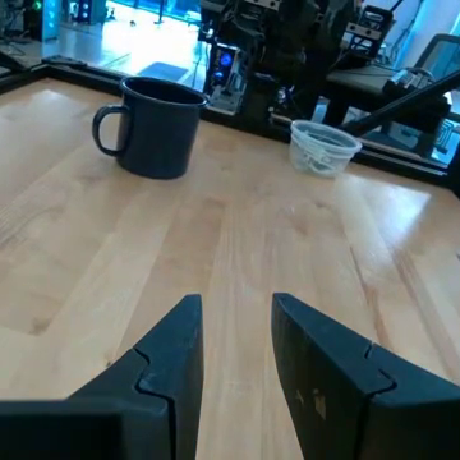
1. i need the depth for the black handled mug
I need it in mm.
432 mm.
2. Determine the physical width of the black handled mug. I need it in mm.
109 mm.
